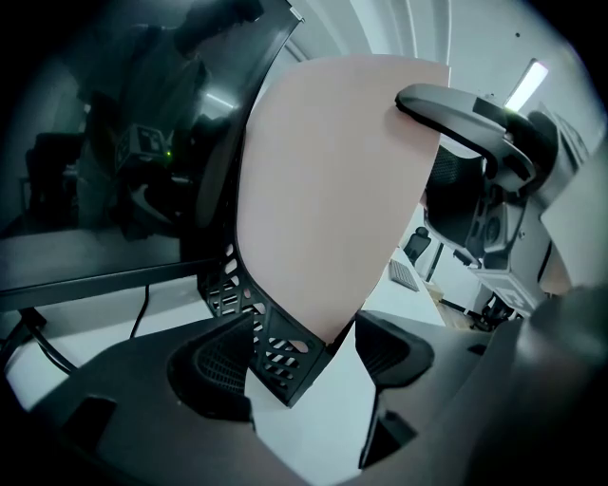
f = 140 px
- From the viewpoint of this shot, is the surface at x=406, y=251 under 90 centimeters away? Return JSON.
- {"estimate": false}
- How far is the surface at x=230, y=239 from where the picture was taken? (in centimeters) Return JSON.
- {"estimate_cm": 13.4}
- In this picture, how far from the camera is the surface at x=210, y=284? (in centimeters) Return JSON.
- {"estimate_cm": 18.5}
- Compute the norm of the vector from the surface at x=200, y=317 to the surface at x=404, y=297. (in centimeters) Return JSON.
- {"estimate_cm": 58.1}
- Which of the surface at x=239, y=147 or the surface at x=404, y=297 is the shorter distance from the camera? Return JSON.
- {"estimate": "surface at x=239, y=147"}
